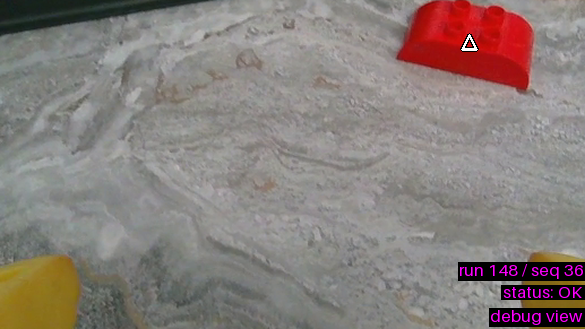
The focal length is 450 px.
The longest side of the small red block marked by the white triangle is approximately 5.8 centimetres.
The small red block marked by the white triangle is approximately 3.6 centimetres in width.
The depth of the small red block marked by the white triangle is 20.9 centimetres.
